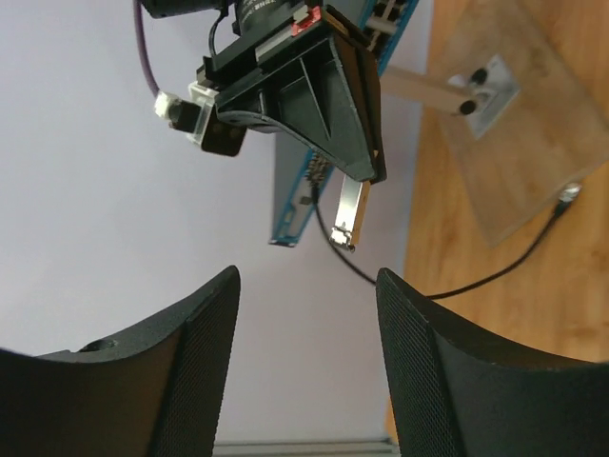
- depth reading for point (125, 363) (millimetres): 62
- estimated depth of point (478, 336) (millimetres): 87
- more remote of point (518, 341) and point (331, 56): point (518, 341)
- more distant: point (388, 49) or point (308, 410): point (308, 410)
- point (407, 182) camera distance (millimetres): 835
